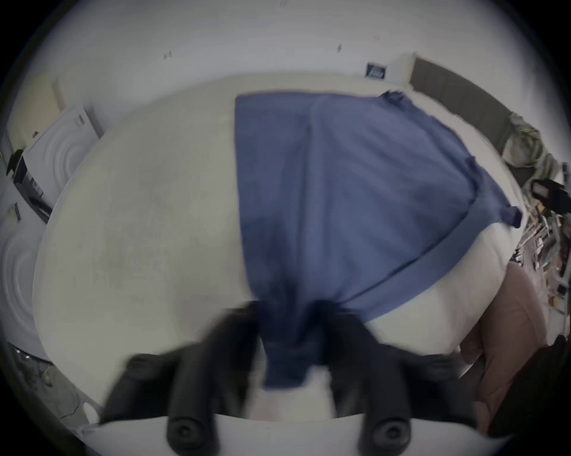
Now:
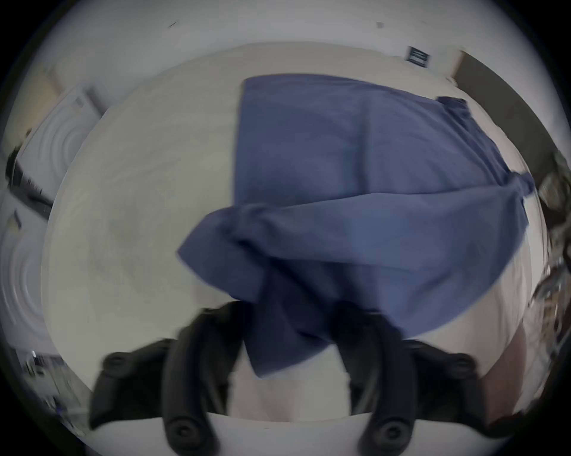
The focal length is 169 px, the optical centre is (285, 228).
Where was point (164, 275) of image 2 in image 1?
[193, 191]
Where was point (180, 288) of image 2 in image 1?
[206, 193]
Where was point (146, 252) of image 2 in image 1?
[178, 184]
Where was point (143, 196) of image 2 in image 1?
[174, 160]
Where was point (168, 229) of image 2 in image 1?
[197, 169]
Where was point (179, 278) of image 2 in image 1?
[206, 188]
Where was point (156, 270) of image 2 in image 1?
[187, 190]
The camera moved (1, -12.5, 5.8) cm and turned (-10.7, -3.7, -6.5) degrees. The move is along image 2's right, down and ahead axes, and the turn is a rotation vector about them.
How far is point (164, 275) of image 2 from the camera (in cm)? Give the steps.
Same point in image 1: (193, 191)
Lens distortion: too large to triangulate
Depth by eye ≈ 11.1 cm
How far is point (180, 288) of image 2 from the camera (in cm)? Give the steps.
Same point in image 1: (206, 193)
Lens distortion: too large to triangulate
Depth by eye ≈ 10.8 cm
